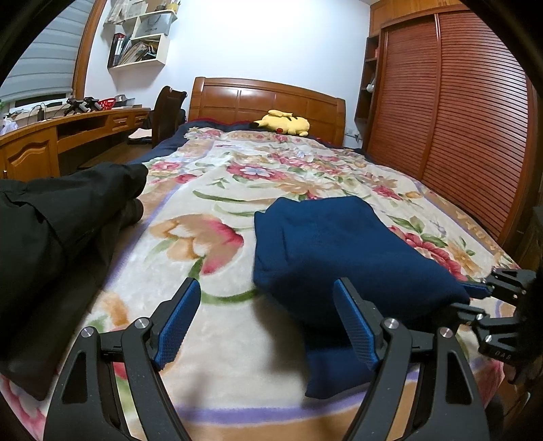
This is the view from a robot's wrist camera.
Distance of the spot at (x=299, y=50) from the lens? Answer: I'd say 1.451 m.
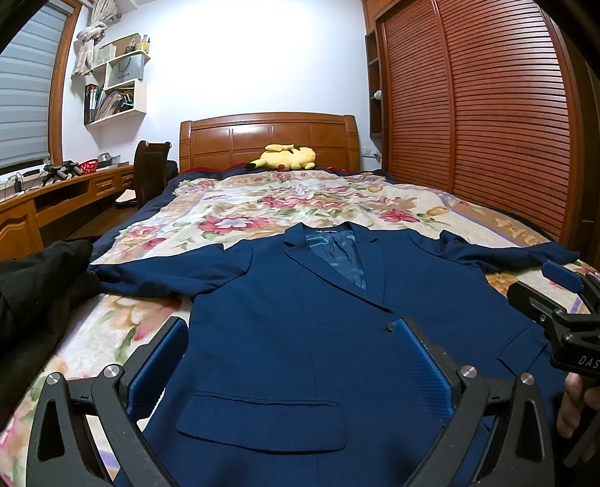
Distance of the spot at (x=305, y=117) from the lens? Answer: I'd say 1.824 m.
